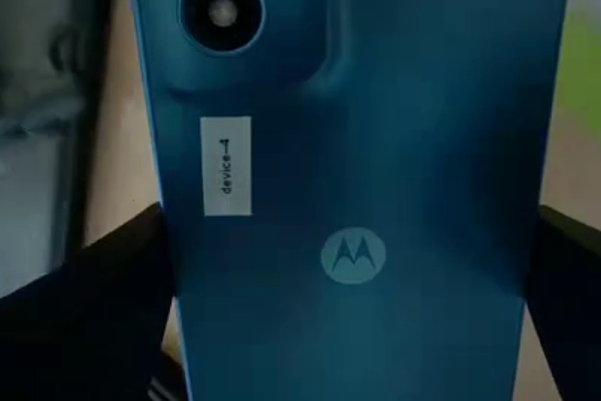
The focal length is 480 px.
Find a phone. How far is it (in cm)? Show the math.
Location: (352, 136)
Edges: (152, 135), (546, 135)
Apparent size = 546 − 152 = 394 px
Actual size ≈ 6.8 cm
Distance = focal length × actual size / apparent size = 480 × 6.8 / 394 = 8.3 cm
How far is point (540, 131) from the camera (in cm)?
8.3
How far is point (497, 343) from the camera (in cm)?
9.6
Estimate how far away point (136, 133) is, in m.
0.304
